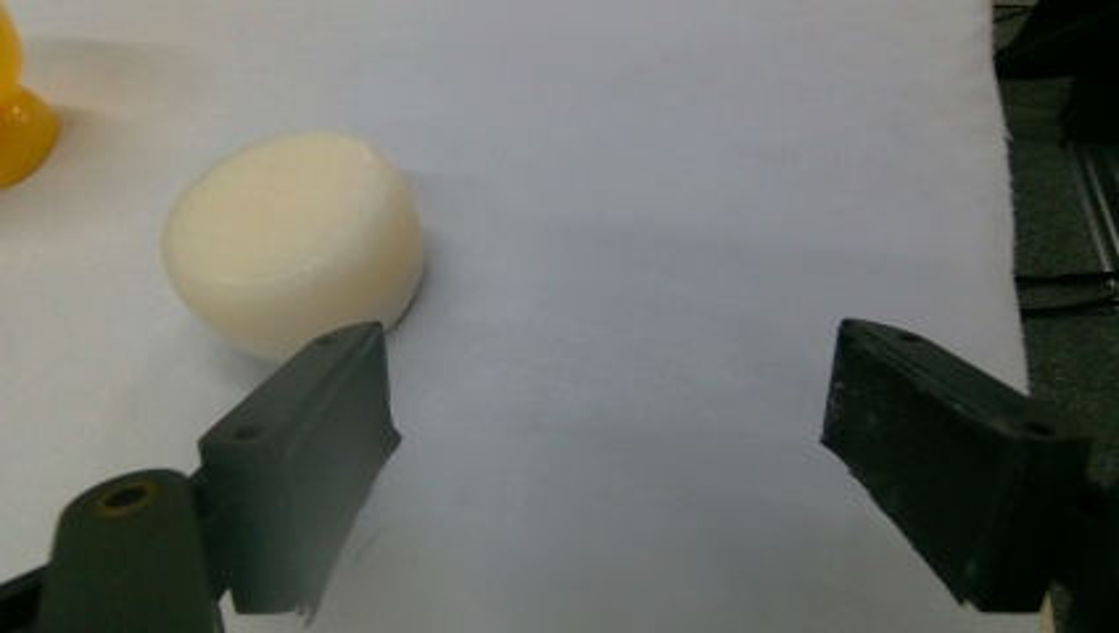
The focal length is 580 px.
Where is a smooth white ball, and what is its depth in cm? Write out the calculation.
Location: (294, 238)
Edge pixels: (173, 282), (412, 206)
Span in the image = sqrt((412 - 173)**2 + (282 - 206)**2) = 251 px
True span ~ 6.3 cm
Depth = focal length * true span / span in the image = 580 * 6.3 / 251 = 14.6 cm
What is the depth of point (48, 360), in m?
0.177
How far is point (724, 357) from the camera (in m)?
0.162
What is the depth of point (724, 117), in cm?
21.6
